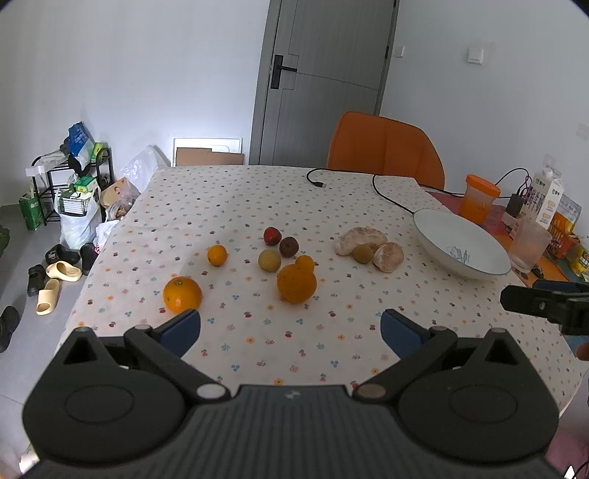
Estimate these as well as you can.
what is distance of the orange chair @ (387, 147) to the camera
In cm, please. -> 90.8
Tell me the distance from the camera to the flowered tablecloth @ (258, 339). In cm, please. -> 24.6
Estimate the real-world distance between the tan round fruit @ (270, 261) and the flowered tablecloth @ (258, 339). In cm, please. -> 10.3
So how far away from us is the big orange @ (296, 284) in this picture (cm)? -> 28.0
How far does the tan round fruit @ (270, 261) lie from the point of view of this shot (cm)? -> 32.2
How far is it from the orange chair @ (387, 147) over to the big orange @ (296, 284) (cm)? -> 81.3
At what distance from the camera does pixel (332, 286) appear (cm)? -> 32.5
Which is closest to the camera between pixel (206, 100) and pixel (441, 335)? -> pixel (441, 335)
